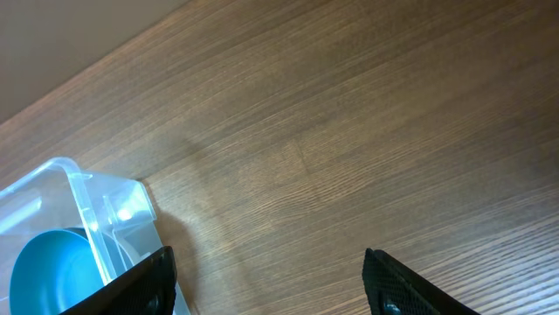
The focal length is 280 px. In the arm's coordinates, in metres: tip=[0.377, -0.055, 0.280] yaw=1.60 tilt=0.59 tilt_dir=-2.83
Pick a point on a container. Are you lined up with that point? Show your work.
Container: at (65, 197)
Spot straight below the gripper: (318, 210)
Error right in the image: about -0.339 m
Error up in the image: about 0.016 m
Image right, in the arm's axes = (cos(yaw), sin(yaw)) = (cos(1.60), sin(1.60)) = (-0.029, 1.000)
Image up, in the arm's axes = (-sin(yaw), cos(yaw)) = (-1.000, -0.029)
Move = error right * image right + error up * image up = -0.339 * (-0.029, 1.000) + 0.016 * (-1.000, -0.029) = (-0.006, -0.339) m
New position = tip + move = (0.377, -0.055) + (-0.006, -0.339) = (0.371, -0.394) m
Distance to move = sqrt((-0.006)^2 + (-0.339)^2) = 0.339 m
Lined up (within 0.02 m)? 0.339 >= 0.02, so no
